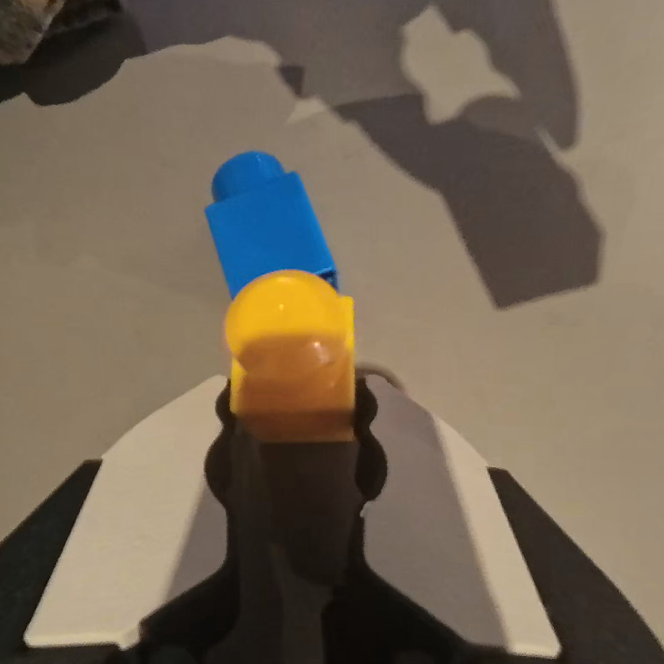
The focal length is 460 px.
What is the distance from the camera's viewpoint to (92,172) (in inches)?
8.12

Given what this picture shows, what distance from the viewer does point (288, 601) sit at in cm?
12.5

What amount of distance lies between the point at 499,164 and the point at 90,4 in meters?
0.184

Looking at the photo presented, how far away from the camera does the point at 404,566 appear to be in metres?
0.068

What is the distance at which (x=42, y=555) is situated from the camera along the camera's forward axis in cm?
6.4

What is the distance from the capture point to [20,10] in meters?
0.185

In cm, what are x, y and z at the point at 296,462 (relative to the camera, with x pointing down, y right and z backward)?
(4.4, -1.2, -14.4)

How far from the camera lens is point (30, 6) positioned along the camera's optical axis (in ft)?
0.609

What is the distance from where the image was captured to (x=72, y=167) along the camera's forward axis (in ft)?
0.684

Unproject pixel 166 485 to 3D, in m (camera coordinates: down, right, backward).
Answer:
(0.029, -0.031, -0.080)

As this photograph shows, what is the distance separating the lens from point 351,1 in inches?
8.96

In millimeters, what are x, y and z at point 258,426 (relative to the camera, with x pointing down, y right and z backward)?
(26, -20, -119)

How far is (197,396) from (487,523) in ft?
0.233

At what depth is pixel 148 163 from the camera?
0.204 m
